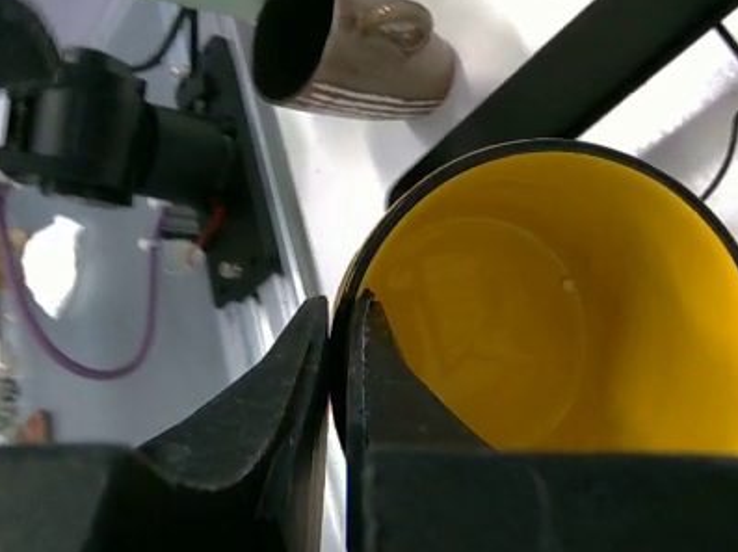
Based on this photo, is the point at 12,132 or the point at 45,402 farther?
the point at 45,402

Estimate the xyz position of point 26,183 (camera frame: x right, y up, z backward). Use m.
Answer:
(-0.199, 0.054, -0.419)

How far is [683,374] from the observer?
0.16m

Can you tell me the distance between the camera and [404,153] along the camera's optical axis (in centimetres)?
38.4

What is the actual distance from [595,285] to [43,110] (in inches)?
13.47

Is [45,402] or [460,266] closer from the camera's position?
[460,266]

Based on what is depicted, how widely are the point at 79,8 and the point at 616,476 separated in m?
0.79

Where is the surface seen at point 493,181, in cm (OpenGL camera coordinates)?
(2.7, 2.1, -16.0)

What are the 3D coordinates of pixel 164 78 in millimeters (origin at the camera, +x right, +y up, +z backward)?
(-177, 171, -620)

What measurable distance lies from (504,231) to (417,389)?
93 millimetres

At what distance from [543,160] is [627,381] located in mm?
61

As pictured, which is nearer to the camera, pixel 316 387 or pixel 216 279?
pixel 316 387

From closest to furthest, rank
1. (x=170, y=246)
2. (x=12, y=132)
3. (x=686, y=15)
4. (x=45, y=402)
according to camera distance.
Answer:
1. (x=686, y=15)
2. (x=12, y=132)
3. (x=170, y=246)
4. (x=45, y=402)

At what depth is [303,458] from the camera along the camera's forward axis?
81mm

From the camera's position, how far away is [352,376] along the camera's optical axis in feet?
0.33

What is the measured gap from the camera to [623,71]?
0.25 meters

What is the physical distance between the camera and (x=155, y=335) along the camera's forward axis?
1.925 ft

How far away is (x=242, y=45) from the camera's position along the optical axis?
0.52 metres

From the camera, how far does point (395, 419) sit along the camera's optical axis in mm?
85

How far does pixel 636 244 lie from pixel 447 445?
0.10 metres

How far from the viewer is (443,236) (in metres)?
0.18

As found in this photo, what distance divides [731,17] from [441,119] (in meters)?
0.14

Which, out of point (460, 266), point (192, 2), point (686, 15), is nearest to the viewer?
point (460, 266)
